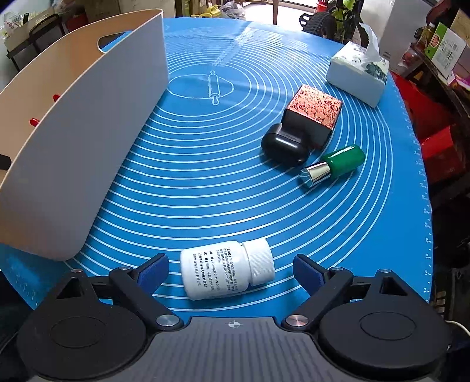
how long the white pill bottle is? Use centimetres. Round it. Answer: 6 cm
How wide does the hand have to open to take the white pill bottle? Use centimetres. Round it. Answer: 4 cm
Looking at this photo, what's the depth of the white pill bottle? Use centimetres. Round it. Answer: 14 cm
